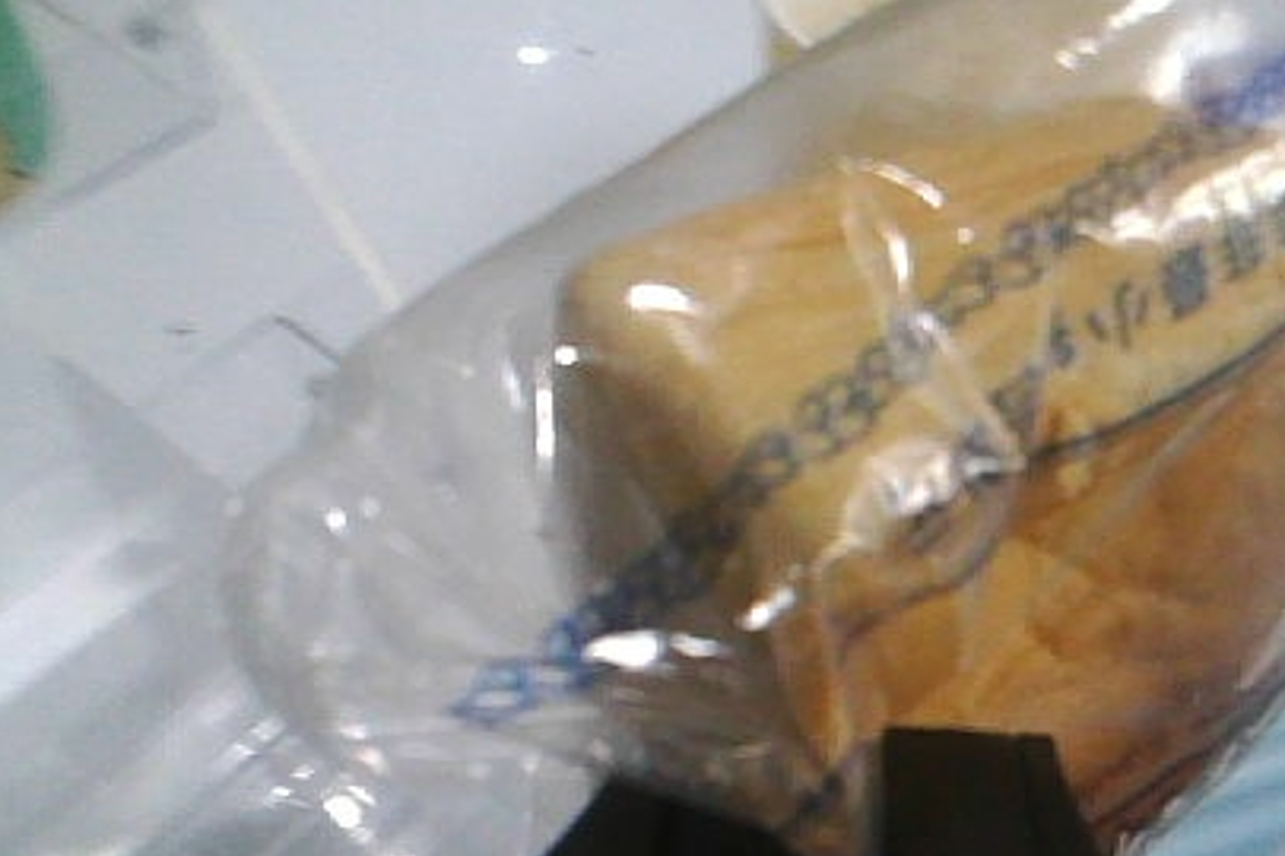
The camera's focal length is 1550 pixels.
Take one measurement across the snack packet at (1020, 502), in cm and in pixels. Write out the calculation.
Physical span ≈ 8.2 cm
Endpoints: (759, 87), (1199, 785)
Span in pixels = √((1199 − 759)² + (785 − 87)²) = 825 px
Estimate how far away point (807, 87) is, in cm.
15.9
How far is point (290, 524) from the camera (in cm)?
13.6
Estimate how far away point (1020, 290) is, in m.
0.134
